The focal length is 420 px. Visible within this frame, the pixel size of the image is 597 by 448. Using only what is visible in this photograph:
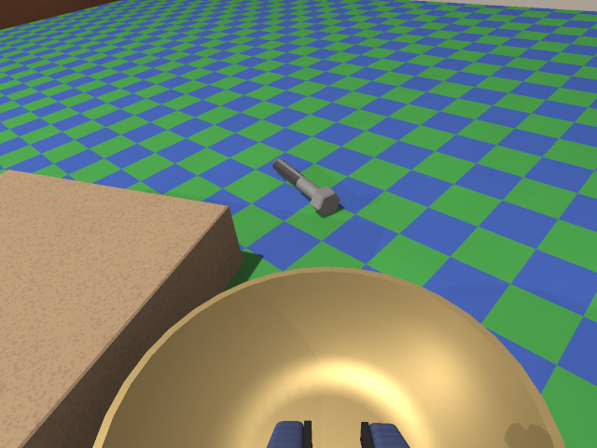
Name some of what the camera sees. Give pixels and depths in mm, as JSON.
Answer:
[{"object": "bolt", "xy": [318, 196], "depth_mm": 265}]

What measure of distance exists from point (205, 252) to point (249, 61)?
0.417m

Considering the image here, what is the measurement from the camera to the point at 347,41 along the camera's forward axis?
1.891ft

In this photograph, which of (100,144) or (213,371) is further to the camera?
(100,144)

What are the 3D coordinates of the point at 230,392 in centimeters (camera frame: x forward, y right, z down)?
(17.0, -2.8, 6.9)

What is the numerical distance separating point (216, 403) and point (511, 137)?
0.952 ft

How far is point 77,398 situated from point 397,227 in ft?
0.610

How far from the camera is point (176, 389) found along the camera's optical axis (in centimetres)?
16.0

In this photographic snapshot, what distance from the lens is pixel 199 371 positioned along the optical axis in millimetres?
167

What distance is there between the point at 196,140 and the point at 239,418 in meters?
0.273

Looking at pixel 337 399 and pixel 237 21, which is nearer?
pixel 337 399

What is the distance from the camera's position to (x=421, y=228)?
253mm

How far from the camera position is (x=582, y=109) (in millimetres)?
349

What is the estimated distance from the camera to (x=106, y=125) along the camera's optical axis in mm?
432

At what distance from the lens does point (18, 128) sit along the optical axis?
0.452m

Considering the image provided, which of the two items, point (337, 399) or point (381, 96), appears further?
point (381, 96)

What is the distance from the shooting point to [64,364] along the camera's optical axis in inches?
5.93

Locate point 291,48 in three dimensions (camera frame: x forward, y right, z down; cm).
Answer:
(58.1, -1.0, -24.5)
